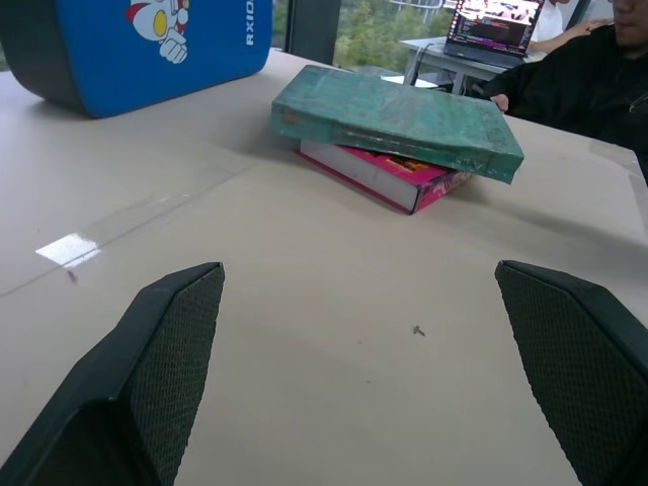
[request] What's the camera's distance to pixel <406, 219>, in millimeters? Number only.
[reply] 334
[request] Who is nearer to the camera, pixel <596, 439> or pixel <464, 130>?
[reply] pixel <596, 439>
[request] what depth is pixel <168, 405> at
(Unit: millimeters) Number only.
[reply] 67
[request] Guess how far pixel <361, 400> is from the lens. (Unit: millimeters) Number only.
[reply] 185
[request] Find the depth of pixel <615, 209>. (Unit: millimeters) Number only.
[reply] 413
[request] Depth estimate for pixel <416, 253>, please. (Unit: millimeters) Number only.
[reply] 296
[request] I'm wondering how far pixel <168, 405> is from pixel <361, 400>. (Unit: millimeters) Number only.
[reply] 133
